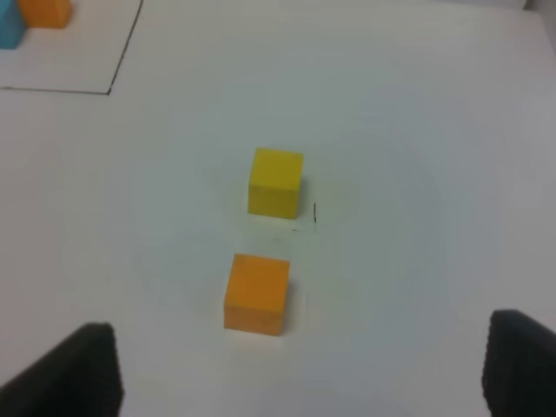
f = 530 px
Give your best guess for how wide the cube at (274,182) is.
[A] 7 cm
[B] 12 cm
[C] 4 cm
[C] 4 cm
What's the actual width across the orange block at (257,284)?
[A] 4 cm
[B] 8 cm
[A] 4 cm
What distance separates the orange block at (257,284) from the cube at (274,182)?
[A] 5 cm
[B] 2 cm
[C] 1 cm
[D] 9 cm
[D] 9 cm
